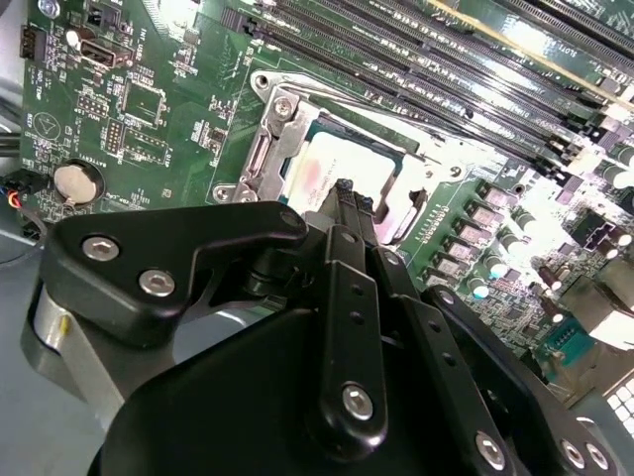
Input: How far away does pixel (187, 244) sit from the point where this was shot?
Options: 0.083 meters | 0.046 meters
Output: 0.083 meters
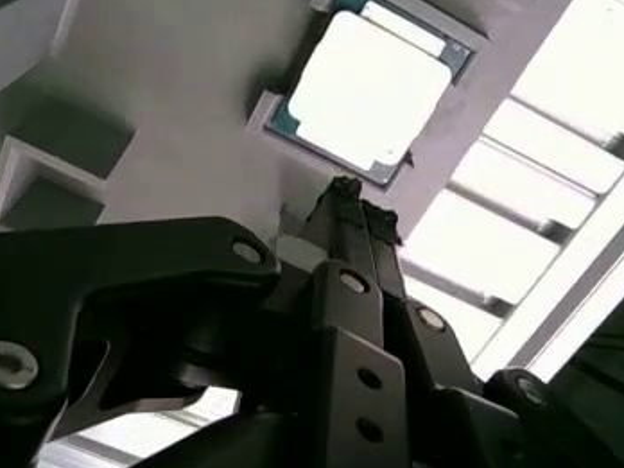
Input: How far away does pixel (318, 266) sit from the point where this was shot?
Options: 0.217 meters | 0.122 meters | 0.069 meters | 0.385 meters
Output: 0.122 meters
